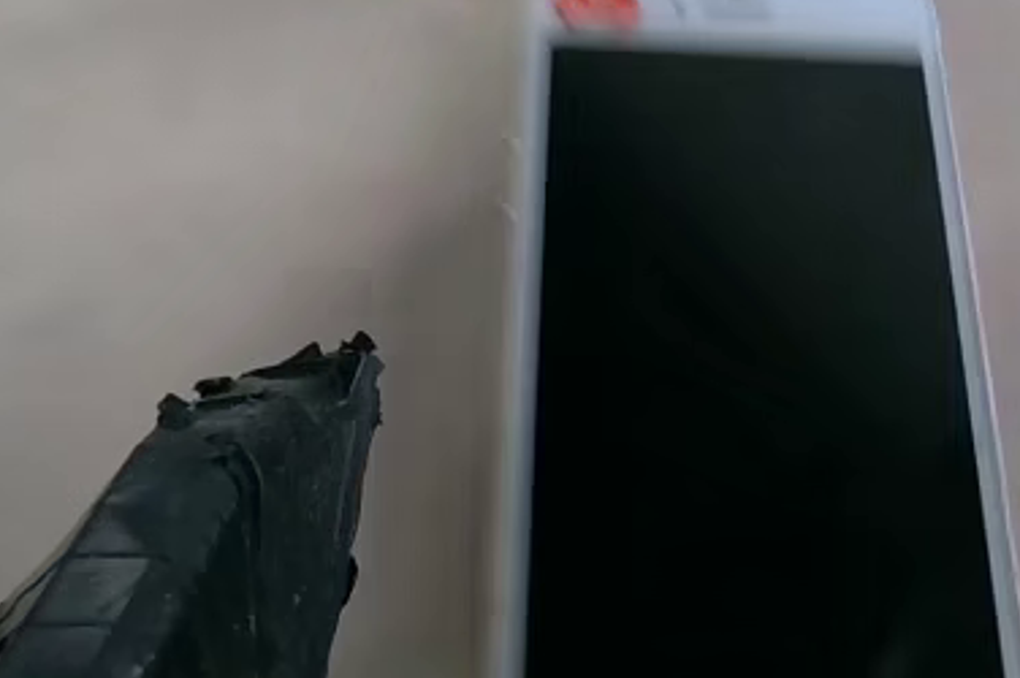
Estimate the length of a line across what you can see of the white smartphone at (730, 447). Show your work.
True span ~ 5.0 cm
Endpoints: (505, 447), (996, 447)
Apparent span = 996 - 505 = 491 px
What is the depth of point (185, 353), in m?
0.116
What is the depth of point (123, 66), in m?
0.134
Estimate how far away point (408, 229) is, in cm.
12.4
